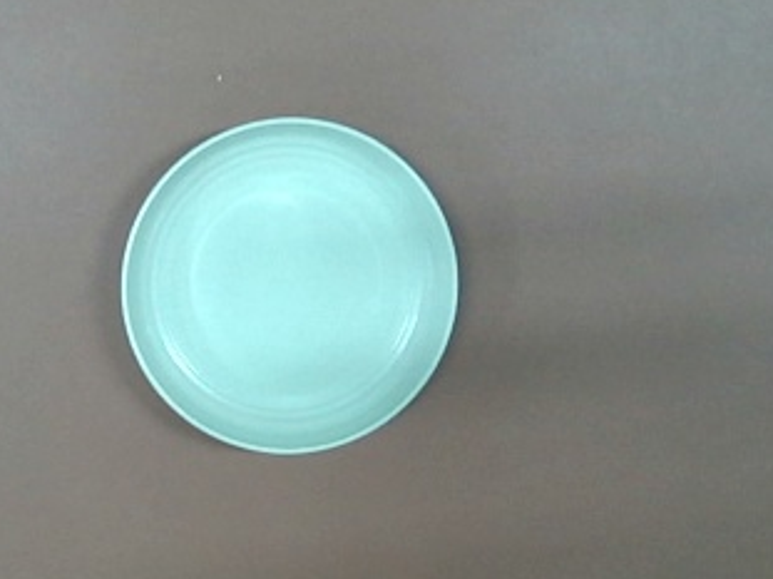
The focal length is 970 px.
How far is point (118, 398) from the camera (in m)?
0.549
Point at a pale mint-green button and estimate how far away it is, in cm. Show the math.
Pixel: (289, 269)
Opposite edges: (289, 118), (289, 453)
Span in the image = 453 - 118 = 335 px
Real span ≈ 18.3 cm
Distance = focal length · real span / span in the image = 970 · 18.3 / 335 = 53.0 cm
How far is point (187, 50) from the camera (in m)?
0.519
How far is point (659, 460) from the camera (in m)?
0.550
